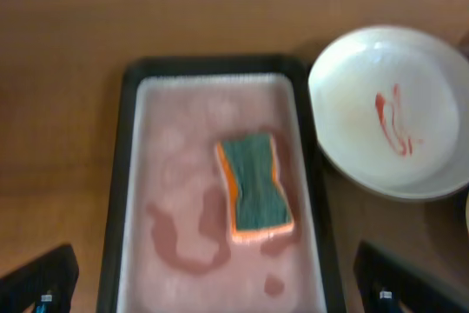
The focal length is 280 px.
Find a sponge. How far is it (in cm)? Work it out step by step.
Pixel: (256, 184)
Edge pixels: (240, 137), (264, 236)
Apparent span = √((264 - 240)² + (236 - 137)²) = 102 px
Actual span ≈ 9.7 cm
Distance = focal length × actual span / apparent span = 280 × 9.7 / 102 = 26.6 cm
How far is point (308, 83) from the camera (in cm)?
29.3
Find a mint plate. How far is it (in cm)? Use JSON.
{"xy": [391, 109], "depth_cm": 30.8}
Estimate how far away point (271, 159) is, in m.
0.28
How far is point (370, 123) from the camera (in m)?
0.30
